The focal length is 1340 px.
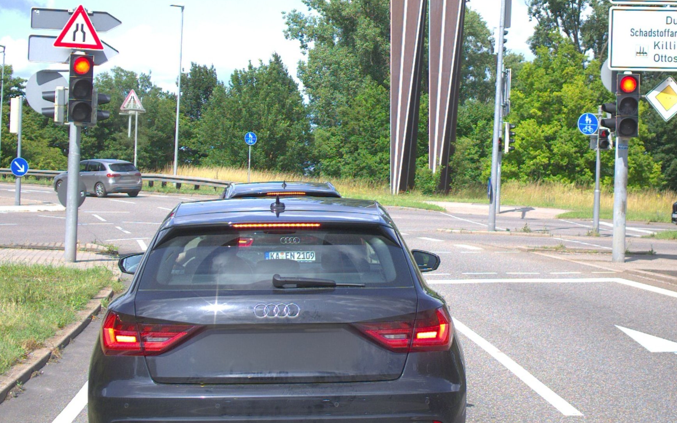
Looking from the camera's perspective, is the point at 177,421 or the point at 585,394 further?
the point at 585,394

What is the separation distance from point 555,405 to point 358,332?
3.79 m

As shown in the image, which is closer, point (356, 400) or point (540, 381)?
point (356, 400)

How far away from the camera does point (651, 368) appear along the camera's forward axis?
10863mm

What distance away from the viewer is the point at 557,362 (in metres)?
11.1

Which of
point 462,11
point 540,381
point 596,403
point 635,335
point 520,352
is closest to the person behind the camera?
point 596,403

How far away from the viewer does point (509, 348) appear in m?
11.8

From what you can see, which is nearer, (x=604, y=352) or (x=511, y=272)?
(x=604, y=352)

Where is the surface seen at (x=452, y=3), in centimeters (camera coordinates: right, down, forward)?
(548, -987, 6386)

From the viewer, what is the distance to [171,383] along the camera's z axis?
18.9ft

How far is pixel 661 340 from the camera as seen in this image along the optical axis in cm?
1254

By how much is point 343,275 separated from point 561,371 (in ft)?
15.6

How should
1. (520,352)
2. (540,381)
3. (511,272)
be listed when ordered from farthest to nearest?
(511,272) > (520,352) > (540,381)

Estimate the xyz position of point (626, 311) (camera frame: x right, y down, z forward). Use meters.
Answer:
(3.25, 1.12, 15.10)

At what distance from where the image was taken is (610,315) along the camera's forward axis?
14.6 m

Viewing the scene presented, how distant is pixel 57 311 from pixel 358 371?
8481 mm

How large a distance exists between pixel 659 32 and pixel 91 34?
9.79 meters

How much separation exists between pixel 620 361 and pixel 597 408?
2.54m

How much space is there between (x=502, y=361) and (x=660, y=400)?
1.94 m

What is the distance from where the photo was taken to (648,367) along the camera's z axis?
10801mm

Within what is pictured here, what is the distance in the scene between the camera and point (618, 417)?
28.2 feet

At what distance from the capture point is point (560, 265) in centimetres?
2237

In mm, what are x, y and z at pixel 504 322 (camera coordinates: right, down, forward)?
(1715, 1138, 13811)
